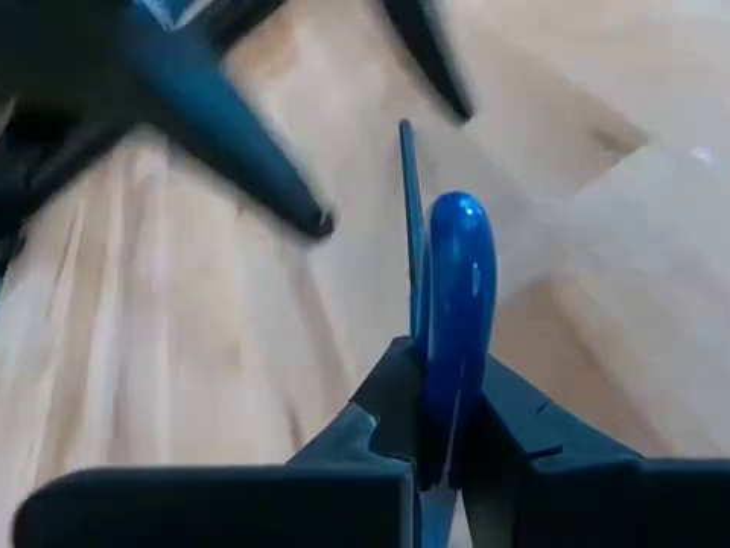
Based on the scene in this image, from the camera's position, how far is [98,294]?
1.037 feet

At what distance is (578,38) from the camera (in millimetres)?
195

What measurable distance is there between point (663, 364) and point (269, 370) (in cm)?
13.7

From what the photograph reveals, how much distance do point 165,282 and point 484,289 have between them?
0.244 m

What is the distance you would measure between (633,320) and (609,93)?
9.0 cm

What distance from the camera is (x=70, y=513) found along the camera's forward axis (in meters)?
0.037

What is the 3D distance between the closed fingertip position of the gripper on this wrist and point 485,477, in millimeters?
39

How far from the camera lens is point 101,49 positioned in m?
0.097

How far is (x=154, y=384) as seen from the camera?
0.235 metres

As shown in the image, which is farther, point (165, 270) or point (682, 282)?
point (165, 270)

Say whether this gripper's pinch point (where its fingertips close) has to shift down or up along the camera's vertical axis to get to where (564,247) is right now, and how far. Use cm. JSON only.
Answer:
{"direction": "up", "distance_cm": 2.7}

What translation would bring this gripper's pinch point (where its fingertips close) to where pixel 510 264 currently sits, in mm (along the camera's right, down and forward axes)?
(32, -22, 52)

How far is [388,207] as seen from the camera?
0.207 m

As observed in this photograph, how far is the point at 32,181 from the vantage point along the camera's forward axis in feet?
1.505

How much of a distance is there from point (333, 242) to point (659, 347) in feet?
0.435

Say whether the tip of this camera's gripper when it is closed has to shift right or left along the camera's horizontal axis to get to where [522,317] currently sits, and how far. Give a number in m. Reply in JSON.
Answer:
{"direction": "right", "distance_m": 0.032}

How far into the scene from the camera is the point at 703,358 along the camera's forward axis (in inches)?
4.55

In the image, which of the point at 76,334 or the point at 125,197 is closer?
the point at 76,334

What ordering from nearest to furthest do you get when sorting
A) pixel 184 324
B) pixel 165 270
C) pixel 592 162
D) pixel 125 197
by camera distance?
pixel 592 162 → pixel 184 324 → pixel 165 270 → pixel 125 197

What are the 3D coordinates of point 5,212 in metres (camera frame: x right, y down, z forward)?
(-0.324, -0.055, 0.457)

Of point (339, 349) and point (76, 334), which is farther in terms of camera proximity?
point (76, 334)

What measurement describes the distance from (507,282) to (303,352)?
83 mm

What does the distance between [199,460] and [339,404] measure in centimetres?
6.6

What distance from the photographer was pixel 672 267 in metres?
0.130

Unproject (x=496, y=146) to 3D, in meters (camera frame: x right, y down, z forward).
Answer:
(0.052, -0.050, 0.190)

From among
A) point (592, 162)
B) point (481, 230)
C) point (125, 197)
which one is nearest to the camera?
point (481, 230)

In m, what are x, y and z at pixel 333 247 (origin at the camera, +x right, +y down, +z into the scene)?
(-0.013, -0.011, 0.214)
